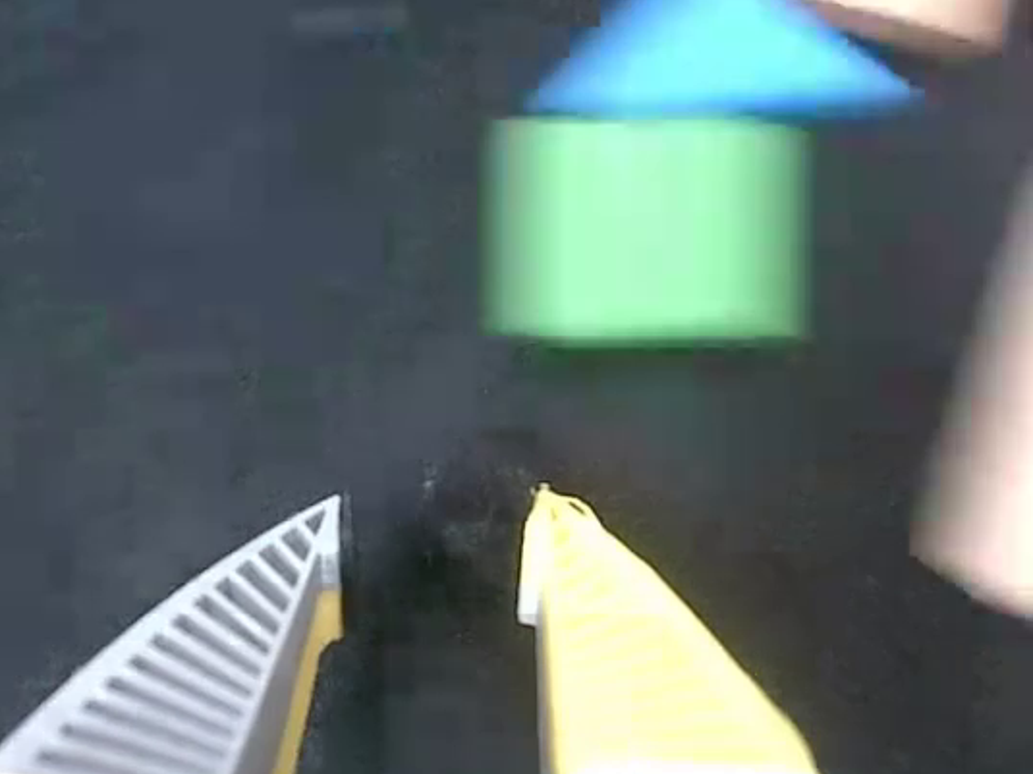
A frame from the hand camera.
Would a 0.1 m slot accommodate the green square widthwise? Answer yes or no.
Yes
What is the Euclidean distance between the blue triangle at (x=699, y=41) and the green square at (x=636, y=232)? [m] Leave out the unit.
0.034
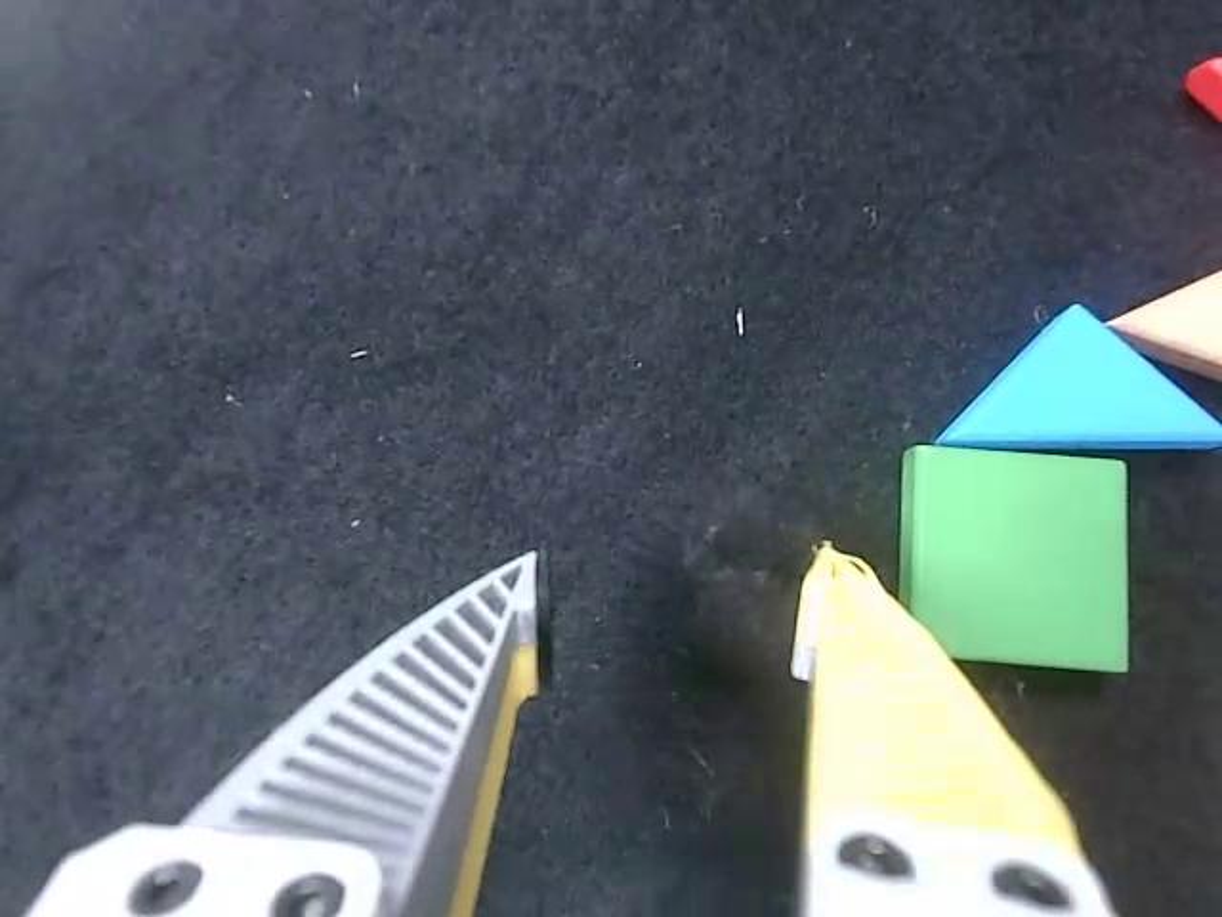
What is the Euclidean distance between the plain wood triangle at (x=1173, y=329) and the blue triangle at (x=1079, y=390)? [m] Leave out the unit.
0.021
